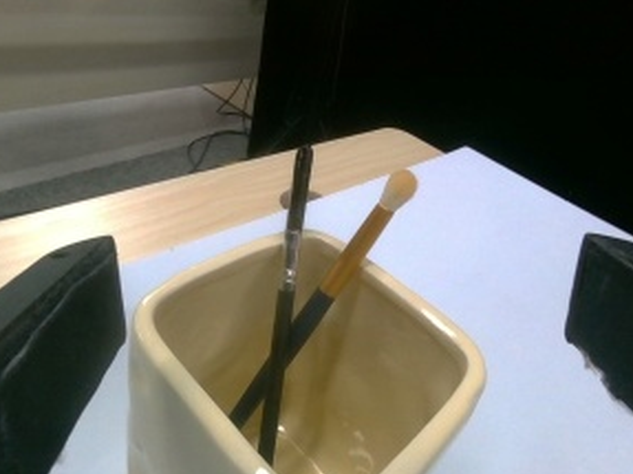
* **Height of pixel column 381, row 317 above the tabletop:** 10 cm
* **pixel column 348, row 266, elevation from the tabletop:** 11 cm
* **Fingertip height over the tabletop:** 14 cm
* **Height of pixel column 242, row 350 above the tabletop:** 7 cm
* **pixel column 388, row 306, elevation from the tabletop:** 11 cm
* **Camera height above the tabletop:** 21 cm
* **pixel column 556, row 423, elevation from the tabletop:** 0 cm
